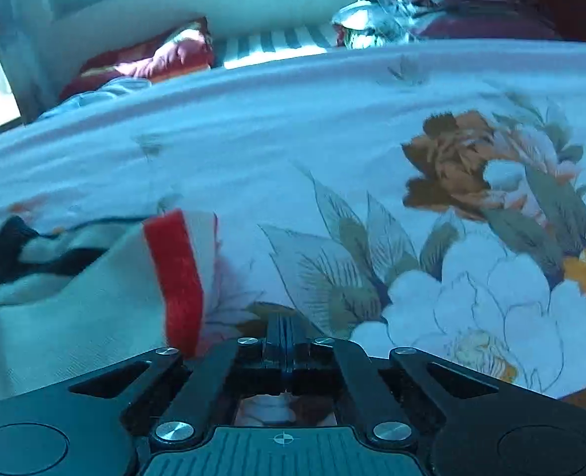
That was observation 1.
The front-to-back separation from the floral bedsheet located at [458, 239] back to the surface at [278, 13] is 52.5 in.
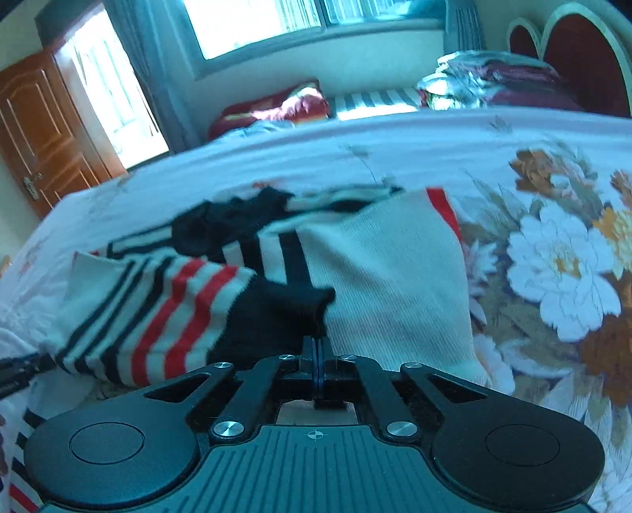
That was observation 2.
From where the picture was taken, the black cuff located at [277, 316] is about 7.9 in away.
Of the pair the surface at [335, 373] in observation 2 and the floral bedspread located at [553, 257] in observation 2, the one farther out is the floral bedspread located at [553, 257] in observation 2.
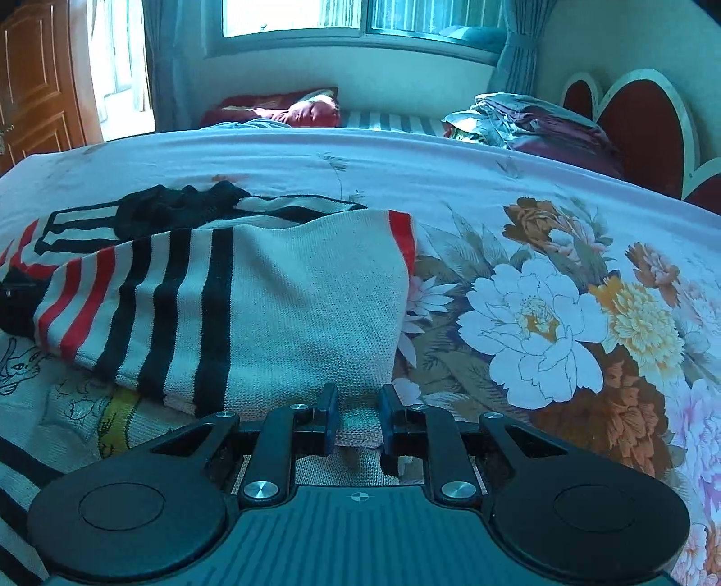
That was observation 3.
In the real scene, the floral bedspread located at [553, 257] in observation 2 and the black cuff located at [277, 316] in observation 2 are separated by 9.4 in, point to point.
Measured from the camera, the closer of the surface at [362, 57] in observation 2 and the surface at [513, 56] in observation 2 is the surface at [513, 56] in observation 2.
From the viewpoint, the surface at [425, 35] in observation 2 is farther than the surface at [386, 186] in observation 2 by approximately 38.3 in.
